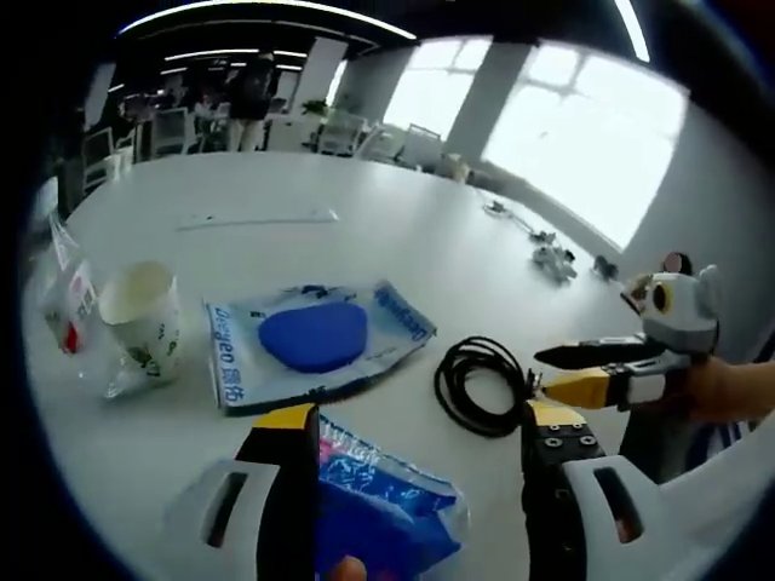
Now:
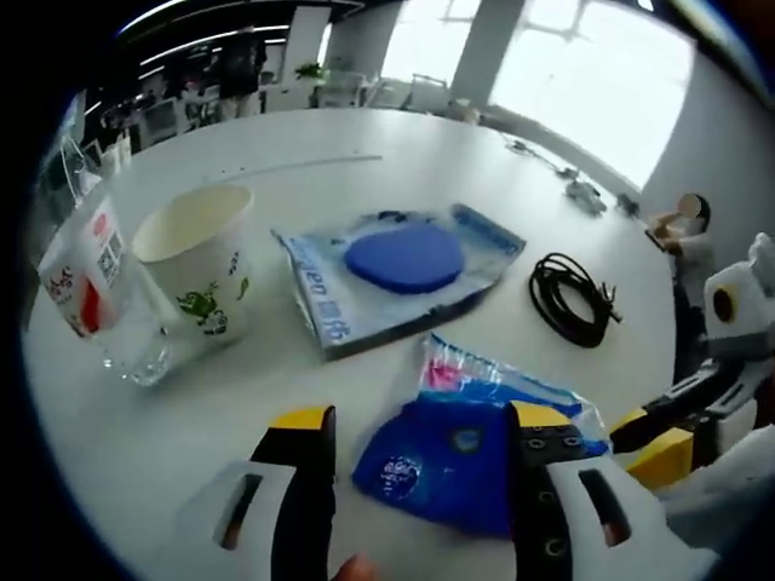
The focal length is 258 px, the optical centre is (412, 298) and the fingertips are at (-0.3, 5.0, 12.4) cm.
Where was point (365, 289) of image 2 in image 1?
[266, 362]
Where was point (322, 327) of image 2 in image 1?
[223, 390]
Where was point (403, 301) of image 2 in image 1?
[296, 378]
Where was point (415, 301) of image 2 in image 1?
[306, 380]
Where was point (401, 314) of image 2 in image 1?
[289, 389]
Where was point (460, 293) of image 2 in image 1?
[346, 378]
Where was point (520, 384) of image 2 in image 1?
[394, 469]
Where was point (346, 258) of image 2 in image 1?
[260, 331]
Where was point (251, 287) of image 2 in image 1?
[178, 346]
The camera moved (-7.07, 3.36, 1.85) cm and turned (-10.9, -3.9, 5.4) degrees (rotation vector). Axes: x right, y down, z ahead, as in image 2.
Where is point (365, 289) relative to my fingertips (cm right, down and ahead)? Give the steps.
Same point in image 1: (266, 362)
Lens distortion: too large to triangulate
Estimated depth ≈ 18.3 cm
Right of the camera = (x - centre x) × depth / focal length = (365 - 412) × 18.3 / 258 = -3.3 cm
Down from the camera = (y - centre y) × depth / focal length = (289 - 298) × 18.3 / 258 = -0.6 cm
Offset = (right, down, depth) - fingertips = (-3.3, -0.6, 18.3) - (-0.3, 5.0, 12.4) = (-3.0, -5.6, 5.9) cm
Is that point where the fingertips would close? no
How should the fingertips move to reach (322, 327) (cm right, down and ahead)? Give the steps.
Same point in image 1: (223, 390)
Lens distortion: too large to triangulate
Estimated depth ≈ 14.2 cm
Right of the camera ≈ -5.2 cm
Down from the camera ≈ 1.7 cm
Offset = (right, down, depth) - fingertips = (-5.2, 1.7, 14.2) - (-0.3, 5.0, 12.4) = (-4.9, -3.3, 1.8) cm
Is that point where the fingertips would close? no
